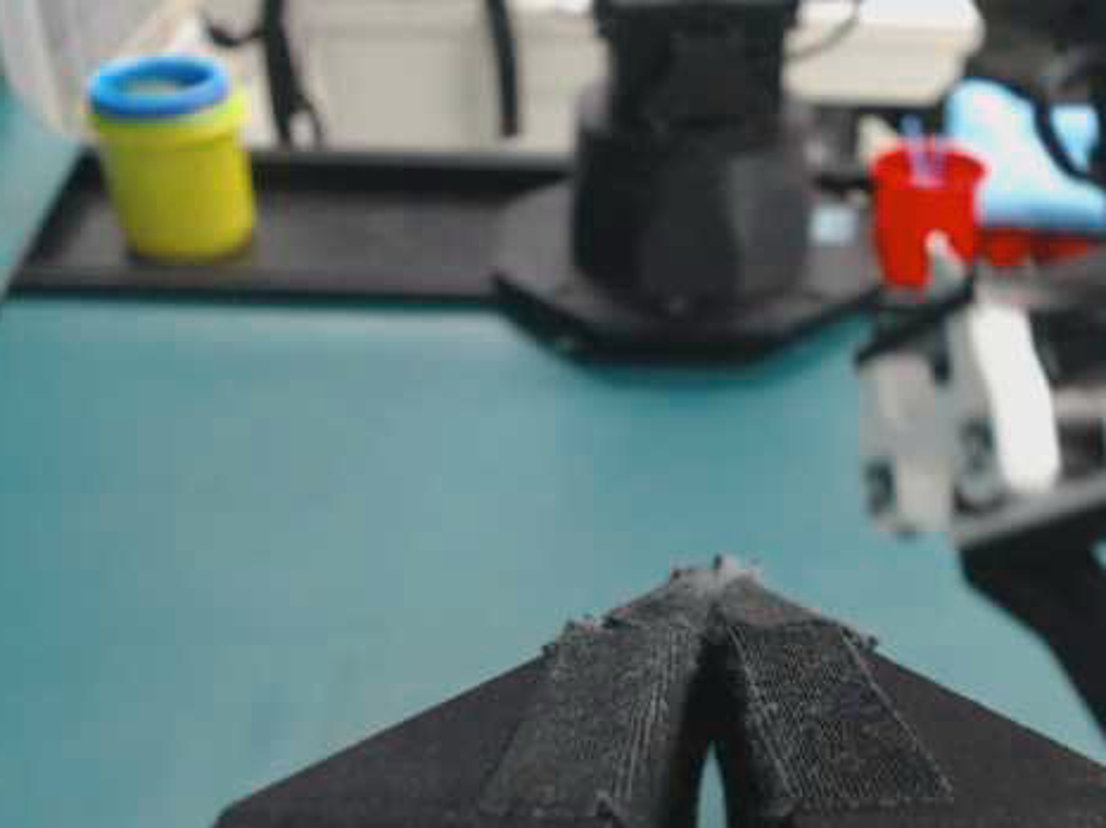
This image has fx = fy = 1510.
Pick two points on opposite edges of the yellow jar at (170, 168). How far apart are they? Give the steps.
Real span ≈ 10.0 cm
Endpoints: (164, 55), (176, 263)
Apparent span = √((176 − 164)² + (263 − 55)²) = 208 px
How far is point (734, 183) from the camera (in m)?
0.636
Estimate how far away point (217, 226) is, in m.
0.684
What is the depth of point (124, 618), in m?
0.491
